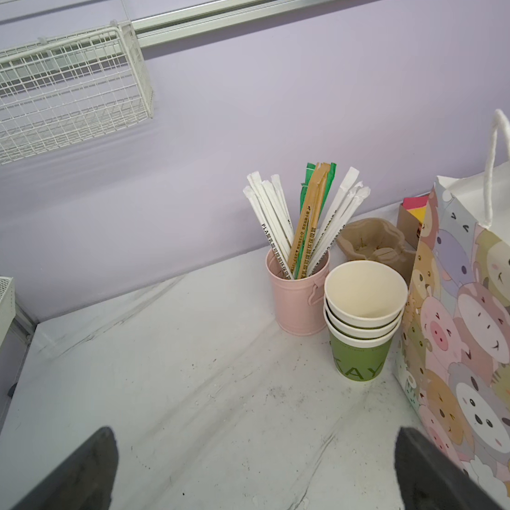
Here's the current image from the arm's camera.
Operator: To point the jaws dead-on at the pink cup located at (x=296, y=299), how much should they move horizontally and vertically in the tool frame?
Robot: It's 5.9 centimeters to the right and 14.6 centimeters down in the gripper's frame.
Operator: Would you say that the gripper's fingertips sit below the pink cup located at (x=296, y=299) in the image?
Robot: Yes.
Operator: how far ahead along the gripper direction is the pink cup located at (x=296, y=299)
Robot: 31.6 centimeters from the fingertips.
